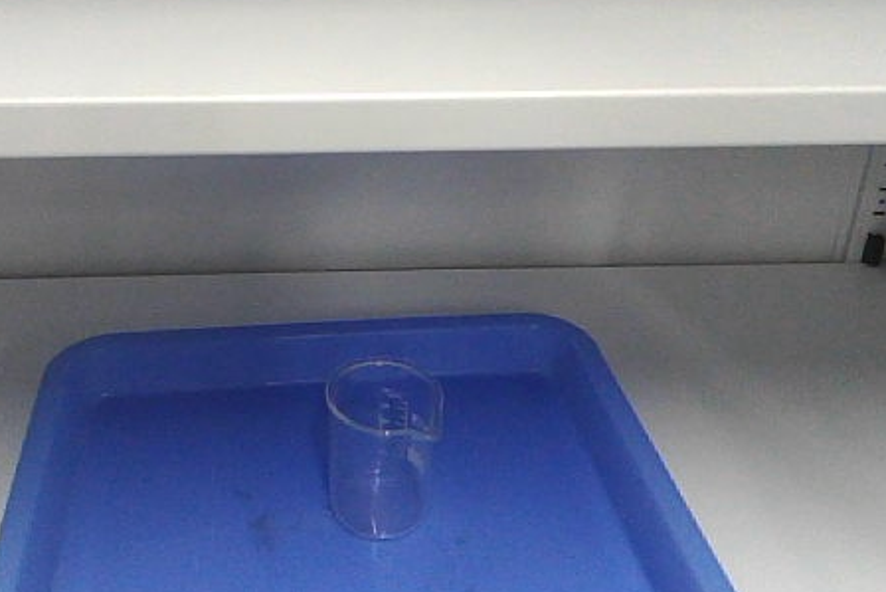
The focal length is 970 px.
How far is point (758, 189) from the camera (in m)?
0.735
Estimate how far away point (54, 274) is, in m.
0.727
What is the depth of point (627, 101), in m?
0.298
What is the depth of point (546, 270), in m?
0.732
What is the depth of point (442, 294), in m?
0.702
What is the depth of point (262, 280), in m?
0.719
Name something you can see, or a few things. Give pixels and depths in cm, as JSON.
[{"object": "clear glass beaker", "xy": [378, 464], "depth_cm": 53.1}]
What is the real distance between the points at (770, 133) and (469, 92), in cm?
9.7
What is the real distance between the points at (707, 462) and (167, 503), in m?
0.302
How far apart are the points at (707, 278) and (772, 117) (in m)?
0.456
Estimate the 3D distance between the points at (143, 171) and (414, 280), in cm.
21.4
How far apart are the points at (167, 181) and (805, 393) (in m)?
0.447
